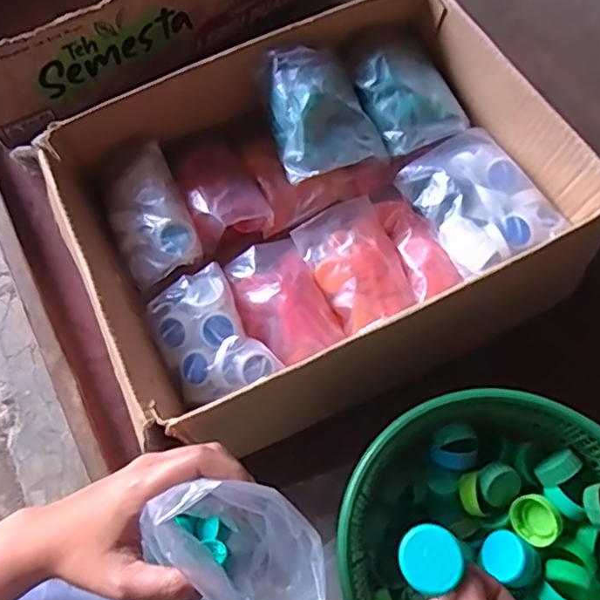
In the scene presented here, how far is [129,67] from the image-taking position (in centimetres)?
55.8

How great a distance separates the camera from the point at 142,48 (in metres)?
0.55

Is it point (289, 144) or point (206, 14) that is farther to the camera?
point (206, 14)

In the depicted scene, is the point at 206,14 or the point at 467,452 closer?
the point at 467,452

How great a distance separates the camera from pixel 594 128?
56.9cm

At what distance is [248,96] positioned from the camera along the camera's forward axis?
501mm

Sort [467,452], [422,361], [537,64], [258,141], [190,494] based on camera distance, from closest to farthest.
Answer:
[190,494], [467,452], [422,361], [258,141], [537,64]

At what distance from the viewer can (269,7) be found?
61.8 centimetres

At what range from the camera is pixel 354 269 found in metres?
0.47

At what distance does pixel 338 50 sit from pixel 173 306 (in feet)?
0.86

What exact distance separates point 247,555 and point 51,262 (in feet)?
1.03

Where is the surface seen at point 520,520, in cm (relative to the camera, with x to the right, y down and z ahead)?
(14.7, 14.7, 41.5)

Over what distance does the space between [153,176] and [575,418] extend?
1.160ft

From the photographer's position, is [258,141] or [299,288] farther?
[258,141]

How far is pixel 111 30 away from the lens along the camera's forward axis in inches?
19.68

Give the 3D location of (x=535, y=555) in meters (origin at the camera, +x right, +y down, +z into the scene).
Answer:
(0.151, 0.164, 0.400)

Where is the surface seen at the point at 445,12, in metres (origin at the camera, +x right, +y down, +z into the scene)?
(0.122, -0.243, 0.489)

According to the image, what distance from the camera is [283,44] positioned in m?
0.47

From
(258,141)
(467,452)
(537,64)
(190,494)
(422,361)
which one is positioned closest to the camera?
(190,494)

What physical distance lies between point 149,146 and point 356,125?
175 millimetres

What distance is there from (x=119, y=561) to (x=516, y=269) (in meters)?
0.30

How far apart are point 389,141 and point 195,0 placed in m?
0.24

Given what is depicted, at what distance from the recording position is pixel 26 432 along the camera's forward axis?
1.19 meters
